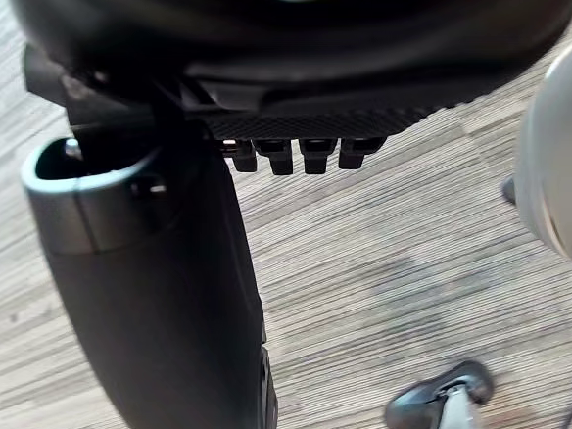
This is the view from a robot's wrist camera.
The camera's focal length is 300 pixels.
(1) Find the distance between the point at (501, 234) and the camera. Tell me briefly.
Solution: It's 53.8 centimetres away.
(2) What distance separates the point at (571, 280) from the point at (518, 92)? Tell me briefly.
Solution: They're about 34.9 centimetres apart.
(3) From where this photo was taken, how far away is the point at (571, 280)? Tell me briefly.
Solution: It's about 50.2 centimetres away.
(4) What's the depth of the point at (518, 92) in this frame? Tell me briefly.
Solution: The camera is 55.5 centimetres from the point at (518, 92).
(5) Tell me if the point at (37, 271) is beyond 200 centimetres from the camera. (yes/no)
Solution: no
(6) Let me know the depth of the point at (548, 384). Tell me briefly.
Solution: Estimated at 49.4 centimetres.
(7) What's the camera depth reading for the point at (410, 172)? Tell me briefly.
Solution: Somewhere near 59.3 centimetres.
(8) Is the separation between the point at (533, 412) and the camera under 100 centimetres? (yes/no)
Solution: yes
